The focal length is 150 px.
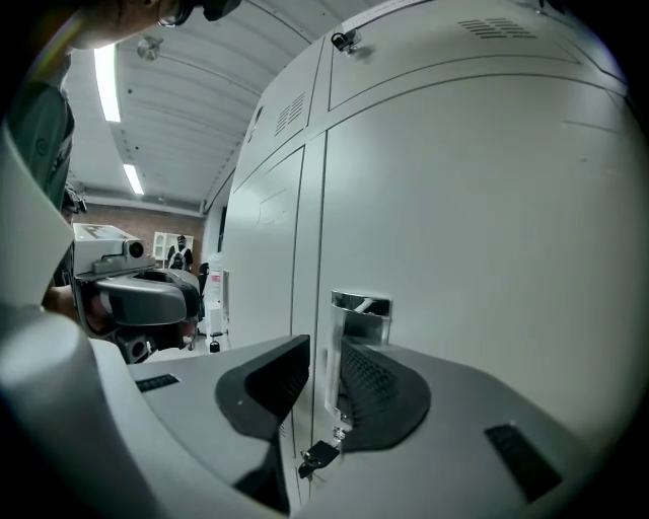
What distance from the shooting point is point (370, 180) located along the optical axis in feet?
0.30

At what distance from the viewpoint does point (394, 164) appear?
0.08 m

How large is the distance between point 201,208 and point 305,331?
493.7 cm

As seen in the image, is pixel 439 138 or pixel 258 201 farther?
pixel 258 201

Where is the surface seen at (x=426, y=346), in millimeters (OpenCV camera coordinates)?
(51, 43, 65)

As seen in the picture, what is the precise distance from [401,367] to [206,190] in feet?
14.08

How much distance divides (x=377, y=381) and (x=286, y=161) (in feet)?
0.72

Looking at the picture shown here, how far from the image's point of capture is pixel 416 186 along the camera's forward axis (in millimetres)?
73

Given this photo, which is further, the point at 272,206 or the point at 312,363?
the point at 272,206

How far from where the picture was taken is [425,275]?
0.228 ft

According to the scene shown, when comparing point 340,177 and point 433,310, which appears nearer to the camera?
point 433,310

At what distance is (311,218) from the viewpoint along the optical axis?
12.6 cm

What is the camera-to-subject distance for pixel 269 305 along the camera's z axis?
162 millimetres

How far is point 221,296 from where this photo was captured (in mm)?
300

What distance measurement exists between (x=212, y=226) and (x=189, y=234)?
101.6 cm

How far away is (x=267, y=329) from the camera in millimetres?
164

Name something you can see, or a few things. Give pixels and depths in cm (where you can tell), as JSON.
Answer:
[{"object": "chrome handle", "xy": [357, 323], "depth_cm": 10.2}, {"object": "small key", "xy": [316, 457]}]

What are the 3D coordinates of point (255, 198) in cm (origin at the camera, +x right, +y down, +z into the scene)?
(-11.0, -9.7, 21.3)
